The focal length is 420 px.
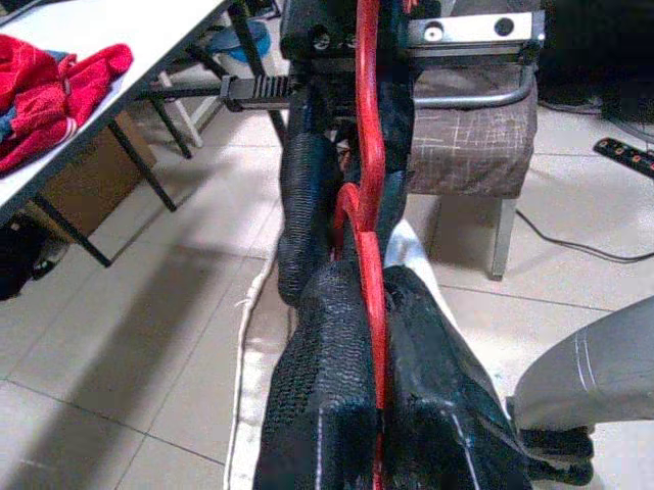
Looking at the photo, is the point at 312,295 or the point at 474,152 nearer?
the point at 312,295

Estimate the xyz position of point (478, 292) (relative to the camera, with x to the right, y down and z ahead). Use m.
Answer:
(0.368, 0.118, 1.066)

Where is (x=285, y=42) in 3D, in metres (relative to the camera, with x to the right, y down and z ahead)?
(-0.017, -0.071, 0.144)

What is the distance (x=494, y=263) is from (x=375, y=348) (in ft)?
3.40

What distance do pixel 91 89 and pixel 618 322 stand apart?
0.68 meters

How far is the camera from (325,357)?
0.06m

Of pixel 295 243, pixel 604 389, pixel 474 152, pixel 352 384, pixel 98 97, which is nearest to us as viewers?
pixel 352 384

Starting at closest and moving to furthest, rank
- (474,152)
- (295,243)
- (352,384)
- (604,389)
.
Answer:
(352,384)
(295,243)
(604,389)
(474,152)

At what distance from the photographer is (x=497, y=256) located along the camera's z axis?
100.5cm

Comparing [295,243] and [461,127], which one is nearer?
[295,243]

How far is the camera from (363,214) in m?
0.08

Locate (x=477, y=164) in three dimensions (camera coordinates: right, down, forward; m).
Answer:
(0.278, -0.158, 0.812)

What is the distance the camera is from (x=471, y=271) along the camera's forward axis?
1108 mm

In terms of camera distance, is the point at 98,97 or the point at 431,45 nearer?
the point at 431,45

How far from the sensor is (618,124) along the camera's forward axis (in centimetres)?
131.1

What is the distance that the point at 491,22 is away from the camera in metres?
0.13

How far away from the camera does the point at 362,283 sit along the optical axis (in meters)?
0.08

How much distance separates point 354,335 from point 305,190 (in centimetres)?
8.5

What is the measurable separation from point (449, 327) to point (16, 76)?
0.65 meters

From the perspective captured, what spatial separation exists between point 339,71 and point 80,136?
508 millimetres

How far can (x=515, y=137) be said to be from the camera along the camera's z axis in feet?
2.55

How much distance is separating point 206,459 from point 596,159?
4.408 ft

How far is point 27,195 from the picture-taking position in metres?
0.48
